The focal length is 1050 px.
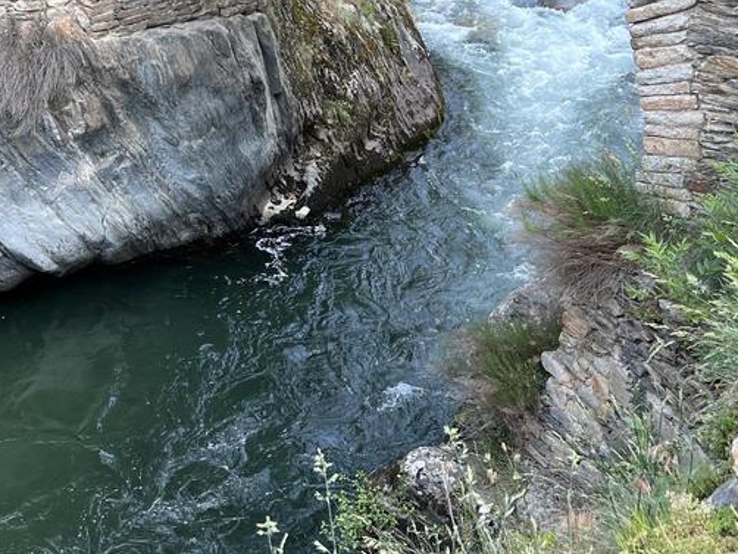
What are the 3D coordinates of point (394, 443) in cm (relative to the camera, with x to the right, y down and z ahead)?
(16, 117, 773)

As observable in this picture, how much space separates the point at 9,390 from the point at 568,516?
211 inches

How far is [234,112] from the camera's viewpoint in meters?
9.67

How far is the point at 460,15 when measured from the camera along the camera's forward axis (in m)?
13.5

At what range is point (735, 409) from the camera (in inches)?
158

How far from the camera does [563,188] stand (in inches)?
262

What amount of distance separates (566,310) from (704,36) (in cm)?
172

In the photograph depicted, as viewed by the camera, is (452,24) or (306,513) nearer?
(306,513)

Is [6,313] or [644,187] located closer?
[644,187]

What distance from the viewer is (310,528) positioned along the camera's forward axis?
702cm

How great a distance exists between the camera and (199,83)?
9.42 meters

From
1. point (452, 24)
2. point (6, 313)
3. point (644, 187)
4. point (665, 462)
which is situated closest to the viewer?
point (665, 462)

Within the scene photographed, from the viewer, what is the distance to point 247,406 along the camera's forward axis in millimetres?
8060

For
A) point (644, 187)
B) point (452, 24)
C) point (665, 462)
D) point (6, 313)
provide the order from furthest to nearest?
point (452, 24) > point (6, 313) > point (644, 187) > point (665, 462)

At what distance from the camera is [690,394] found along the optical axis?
5.00 meters

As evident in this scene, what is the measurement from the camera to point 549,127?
1130 cm

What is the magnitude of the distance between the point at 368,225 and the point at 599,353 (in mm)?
4420

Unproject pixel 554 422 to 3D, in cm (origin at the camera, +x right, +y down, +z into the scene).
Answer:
(103, 80, 618)

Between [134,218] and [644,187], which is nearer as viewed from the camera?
[644,187]

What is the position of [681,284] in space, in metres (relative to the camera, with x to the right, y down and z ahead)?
(1.48, 0.02, 5.23)

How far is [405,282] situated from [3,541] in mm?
4071

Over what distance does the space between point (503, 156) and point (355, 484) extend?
483 cm

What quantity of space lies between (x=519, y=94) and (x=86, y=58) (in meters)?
5.23
